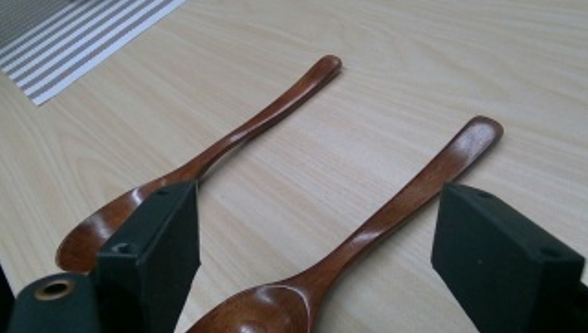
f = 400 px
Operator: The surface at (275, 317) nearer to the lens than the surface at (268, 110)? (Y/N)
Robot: Y
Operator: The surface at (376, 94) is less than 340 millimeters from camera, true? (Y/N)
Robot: Y
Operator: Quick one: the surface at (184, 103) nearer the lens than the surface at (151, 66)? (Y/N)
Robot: Y
